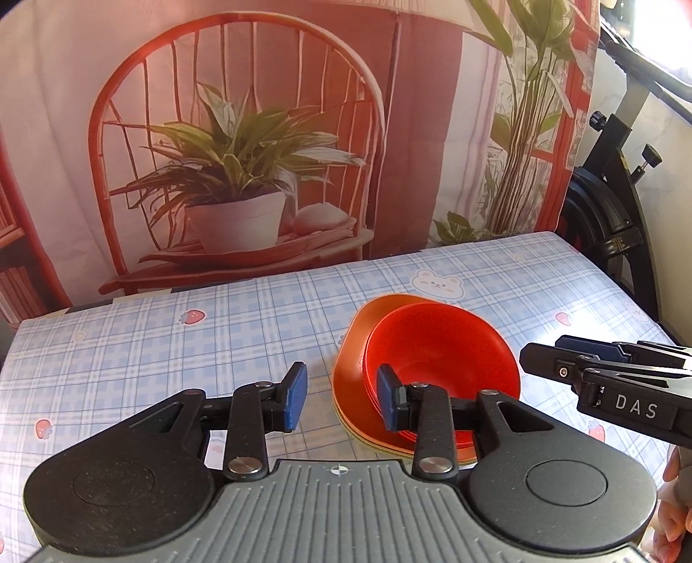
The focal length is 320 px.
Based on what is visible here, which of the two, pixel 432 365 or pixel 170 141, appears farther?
pixel 170 141

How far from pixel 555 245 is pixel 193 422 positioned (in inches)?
22.78

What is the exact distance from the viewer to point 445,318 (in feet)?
0.834

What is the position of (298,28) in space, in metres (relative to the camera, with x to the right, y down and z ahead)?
(-0.048, -0.304, 0.279)

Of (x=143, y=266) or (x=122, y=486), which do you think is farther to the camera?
(x=143, y=266)

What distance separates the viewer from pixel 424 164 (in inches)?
18.49

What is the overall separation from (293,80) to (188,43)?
5.41 inches

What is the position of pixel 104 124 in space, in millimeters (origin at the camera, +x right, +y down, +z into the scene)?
(-283, -202, 271)

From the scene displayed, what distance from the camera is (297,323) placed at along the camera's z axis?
1.086ft

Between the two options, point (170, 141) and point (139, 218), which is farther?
point (139, 218)

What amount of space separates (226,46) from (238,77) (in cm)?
4.3

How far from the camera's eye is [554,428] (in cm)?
6.4

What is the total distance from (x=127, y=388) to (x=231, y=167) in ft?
0.945

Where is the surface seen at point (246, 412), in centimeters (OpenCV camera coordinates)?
(-2.5, 3.2, 8.1)

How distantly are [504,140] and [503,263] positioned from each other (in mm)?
237

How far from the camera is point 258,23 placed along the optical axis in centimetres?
26.1

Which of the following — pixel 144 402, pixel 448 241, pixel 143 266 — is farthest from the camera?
pixel 448 241

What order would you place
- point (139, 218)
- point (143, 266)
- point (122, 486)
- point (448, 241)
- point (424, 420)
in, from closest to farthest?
point (122, 486)
point (424, 420)
point (139, 218)
point (143, 266)
point (448, 241)

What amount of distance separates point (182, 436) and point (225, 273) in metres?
0.432

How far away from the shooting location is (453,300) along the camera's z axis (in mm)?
360

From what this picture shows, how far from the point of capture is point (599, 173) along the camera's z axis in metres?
0.567

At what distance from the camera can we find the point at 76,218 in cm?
32.9

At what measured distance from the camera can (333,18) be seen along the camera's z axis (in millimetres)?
281
